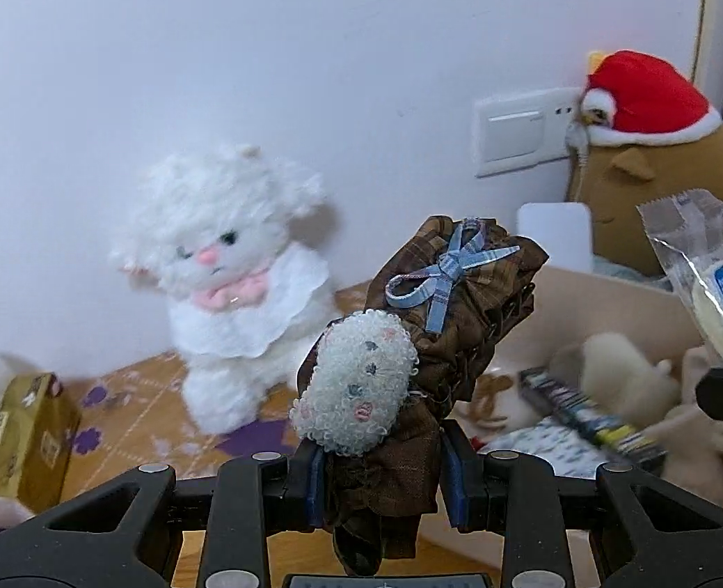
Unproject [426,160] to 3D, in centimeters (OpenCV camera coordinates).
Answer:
(6.5, -13.4, 51.3)

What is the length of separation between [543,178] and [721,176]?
22.0cm

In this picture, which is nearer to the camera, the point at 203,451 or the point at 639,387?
the point at 639,387

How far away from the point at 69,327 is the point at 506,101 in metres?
0.49

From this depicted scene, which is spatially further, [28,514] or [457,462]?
[28,514]

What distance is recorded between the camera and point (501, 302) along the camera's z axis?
15.7 centimetres

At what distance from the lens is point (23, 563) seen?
2.24 inches

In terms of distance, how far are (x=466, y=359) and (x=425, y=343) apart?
0.049 feet

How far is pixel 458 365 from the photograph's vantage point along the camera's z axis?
149 mm

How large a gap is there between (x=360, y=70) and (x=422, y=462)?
1.267 ft

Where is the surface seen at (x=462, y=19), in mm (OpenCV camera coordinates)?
(91, -256, 434)

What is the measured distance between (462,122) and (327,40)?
170 mm

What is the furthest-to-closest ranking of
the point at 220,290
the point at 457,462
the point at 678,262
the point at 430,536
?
the point at 220,290 → the point at 430,536 → the point at 678,262 → the point at 457,462

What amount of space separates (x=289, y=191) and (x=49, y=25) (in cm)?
23.3

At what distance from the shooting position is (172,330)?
387 millimetres

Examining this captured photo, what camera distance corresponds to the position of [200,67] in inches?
14.59

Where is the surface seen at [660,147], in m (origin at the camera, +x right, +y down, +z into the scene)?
(0.301, -0.152, 0.456)

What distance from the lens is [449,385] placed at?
0.15m

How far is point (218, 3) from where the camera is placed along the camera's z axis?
13.60 inches

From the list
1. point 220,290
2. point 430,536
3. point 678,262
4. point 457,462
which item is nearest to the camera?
point 457,462

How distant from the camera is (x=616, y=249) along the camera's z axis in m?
0.53

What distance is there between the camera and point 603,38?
1.654 ft

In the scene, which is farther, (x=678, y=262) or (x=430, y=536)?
(x=430, y=536)
